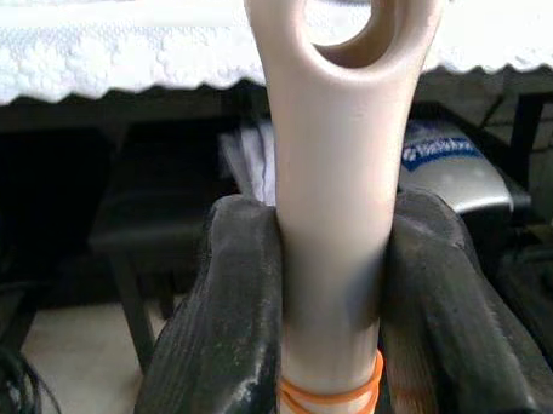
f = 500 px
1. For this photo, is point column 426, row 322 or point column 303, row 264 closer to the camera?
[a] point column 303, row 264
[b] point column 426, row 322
b
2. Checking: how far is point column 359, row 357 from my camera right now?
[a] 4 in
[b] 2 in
a
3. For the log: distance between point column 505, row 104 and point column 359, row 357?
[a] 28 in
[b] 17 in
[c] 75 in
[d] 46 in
d
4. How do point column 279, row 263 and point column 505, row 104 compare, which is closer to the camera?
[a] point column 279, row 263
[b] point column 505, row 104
a
